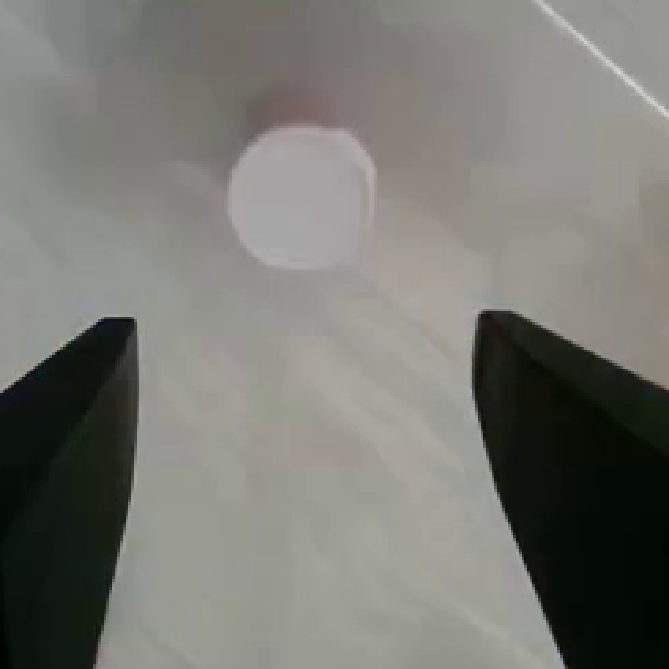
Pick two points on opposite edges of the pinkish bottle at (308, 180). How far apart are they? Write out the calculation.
True span ~ 2.5 cm
Endpoints: (229, 174), (373, 186)
Span in pixels = sqrt((373 - 229)**2 + (186 - 174)**2) = 144 px
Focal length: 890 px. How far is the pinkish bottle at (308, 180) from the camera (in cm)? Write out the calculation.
Distance = focal length * true span / span in pixels = 890 * 2.5 / 144 = 15.5 cm
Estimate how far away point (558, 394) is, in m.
0.08
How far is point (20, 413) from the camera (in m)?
0.08
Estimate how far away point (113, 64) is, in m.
0.22
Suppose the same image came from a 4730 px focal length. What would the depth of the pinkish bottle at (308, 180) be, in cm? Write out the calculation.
Distance = focal length * true span / span in pixels = 4730 * 2.5 / 144 = 82.1 cm
